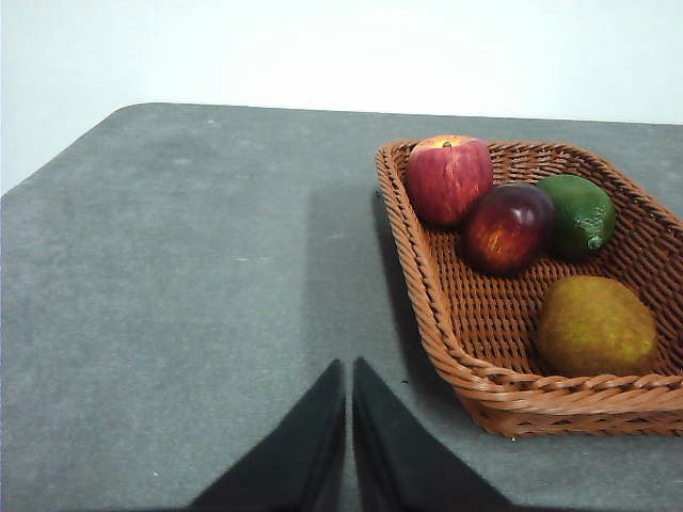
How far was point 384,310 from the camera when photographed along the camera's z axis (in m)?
0.33

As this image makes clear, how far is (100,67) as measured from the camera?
66.0 cm

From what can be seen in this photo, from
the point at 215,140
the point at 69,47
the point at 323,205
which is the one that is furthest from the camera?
the point at 69,47

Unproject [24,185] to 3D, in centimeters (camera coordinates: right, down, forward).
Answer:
(-30.9, -6.8, 46.1)

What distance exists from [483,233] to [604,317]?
104 millimetres

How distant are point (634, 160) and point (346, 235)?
416mm

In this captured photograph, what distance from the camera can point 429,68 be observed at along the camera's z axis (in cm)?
69.4

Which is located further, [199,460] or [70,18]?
[70,18]

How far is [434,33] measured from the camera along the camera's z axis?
0.67m

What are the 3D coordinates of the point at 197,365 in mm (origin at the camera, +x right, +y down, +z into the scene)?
(-86, 62, 277)

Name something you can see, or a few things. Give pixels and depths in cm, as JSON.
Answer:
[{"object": "red apple", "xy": [449, 176], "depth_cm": 36.5}, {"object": "yellowish fruit", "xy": [594, 326], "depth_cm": 24.2}, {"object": "wicker basket", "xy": [449, 351], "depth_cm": 20.9}, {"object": "green fruit", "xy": [576, 212], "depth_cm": 34.5}, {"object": "dark purple fruit", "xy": [506, 226], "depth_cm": 32.1}]

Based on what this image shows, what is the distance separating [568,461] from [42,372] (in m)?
0.28

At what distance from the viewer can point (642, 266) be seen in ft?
1.09

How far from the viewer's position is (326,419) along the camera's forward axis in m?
0.09

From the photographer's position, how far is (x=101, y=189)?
1.508 ft

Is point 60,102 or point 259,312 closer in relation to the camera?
point 259,312

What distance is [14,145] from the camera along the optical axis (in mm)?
678

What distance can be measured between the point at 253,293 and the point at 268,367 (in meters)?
0.07
